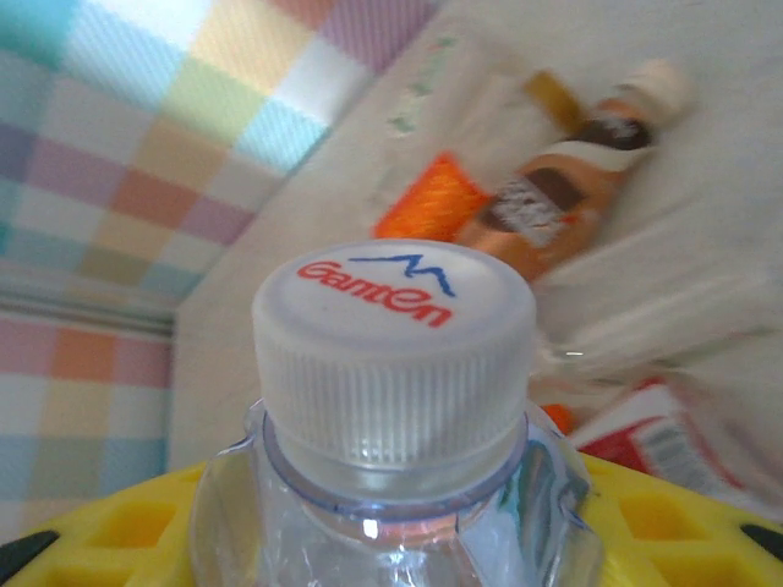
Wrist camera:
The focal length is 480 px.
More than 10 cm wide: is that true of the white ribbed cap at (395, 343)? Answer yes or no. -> no
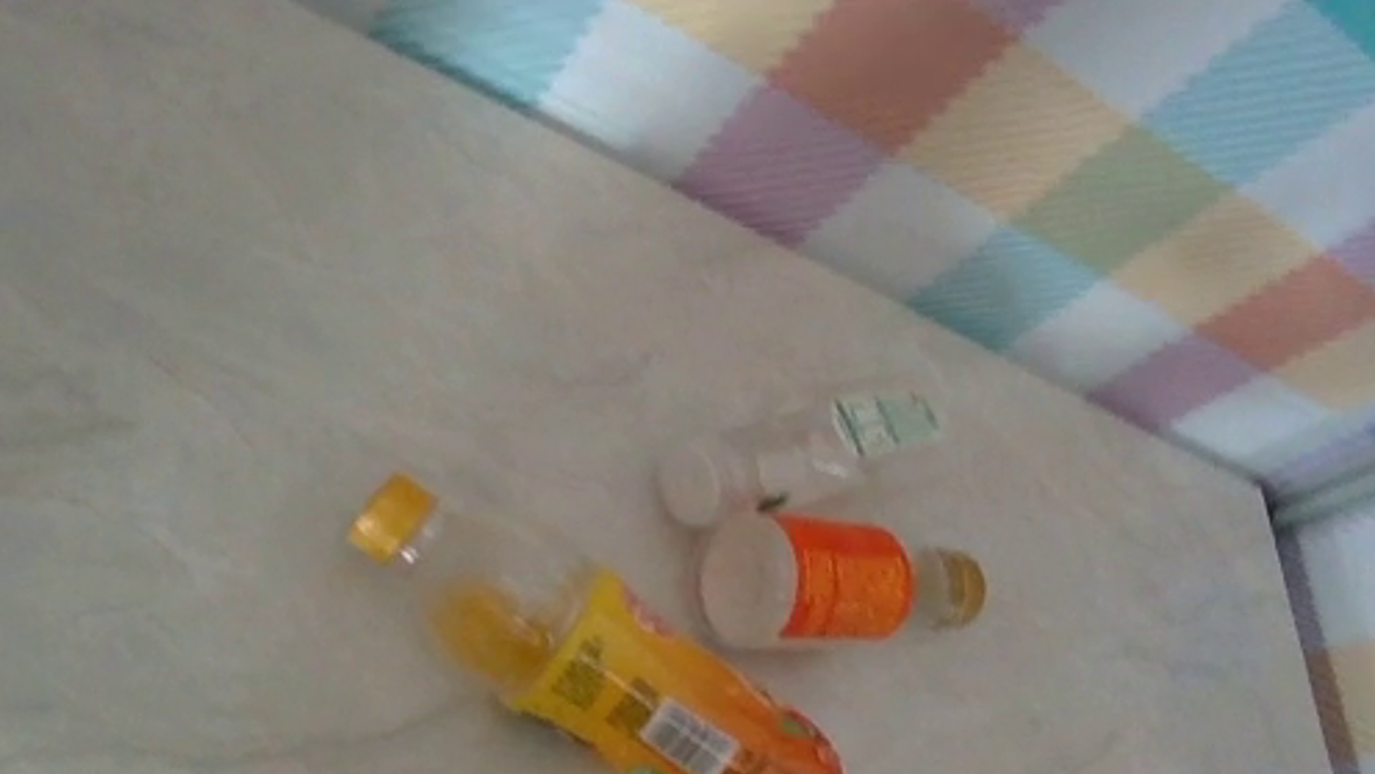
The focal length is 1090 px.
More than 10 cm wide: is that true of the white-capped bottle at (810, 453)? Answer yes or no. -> no
